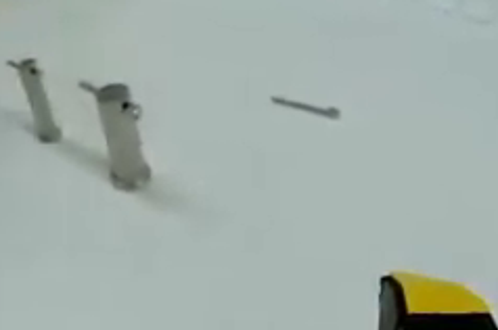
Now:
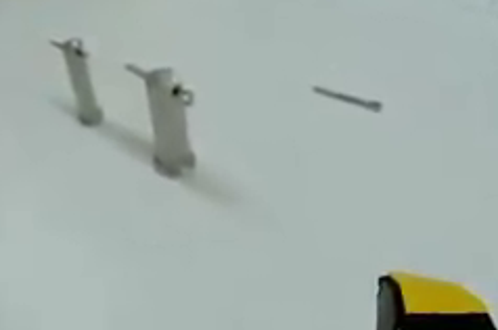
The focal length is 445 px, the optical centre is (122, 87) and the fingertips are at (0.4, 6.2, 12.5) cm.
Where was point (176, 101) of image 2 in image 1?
[126, 116]
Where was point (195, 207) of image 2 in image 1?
[156, 220]
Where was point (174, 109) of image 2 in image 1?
[125, 124]
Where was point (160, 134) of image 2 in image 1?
[113, 149]
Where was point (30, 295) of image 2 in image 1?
out of view
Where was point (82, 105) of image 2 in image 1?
[40, 123]
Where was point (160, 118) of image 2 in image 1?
[112, 133]
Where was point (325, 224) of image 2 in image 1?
[287, 232]
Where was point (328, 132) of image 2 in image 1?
[291, 141]
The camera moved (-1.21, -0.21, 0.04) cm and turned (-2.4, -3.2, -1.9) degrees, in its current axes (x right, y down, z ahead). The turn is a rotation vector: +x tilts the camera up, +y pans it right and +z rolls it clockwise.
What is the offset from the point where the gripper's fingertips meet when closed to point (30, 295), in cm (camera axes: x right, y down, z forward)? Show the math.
Same point in image 1: out of view, so can't triangulate
Estimated depth ≈ 21.0 cm
Right of the camera ≈ -4.8 cm
Down from the camera ≈ 10.9 cm
From the fingertips = (right, down, depth) - fingertips = (-4.8, 10.9, 21.0) - (0.4, 6.2, 12.5) = (-5.2, 4.7, 8.5) cm
Between the fingers? no
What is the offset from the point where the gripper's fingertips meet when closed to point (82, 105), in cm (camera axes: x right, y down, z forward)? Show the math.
Same point in image 1: (40, 123)
Lens distortion: small
With the camera's turn undone = (40, 123) rotated by (2.4, 3.2, 1.9) degrees = (65, 102)
Disparity in x = 65 - 82 = -17 px
Pixels from centre = 65 - 122 = -57 px
Depth = (focal length × move right - pixels from centre × move ahead) / disparity = (445 × (-1.21) - (-57) × 0.04) / (-17) = (-538.45 - (-2.28)) / (-17) = -536.17 / (-17) = 31.5 cm
Right of the camera = (x - centre x) × depth / focal length = (82 - 122) × 31.5 / 445 = -2.8 cm
Down from the camera = (y - centre y) × depth / focal length = (105 - 87) × 31.5 / 445 = 1.3 cm
From the fingertips = (right, down, depth) - fingertips = (-2.8, 1.3, 31.5) - (0.4, 6.2, 12.5) = (-3.2, -4.9, 19.0) cm
Between the fingers? no
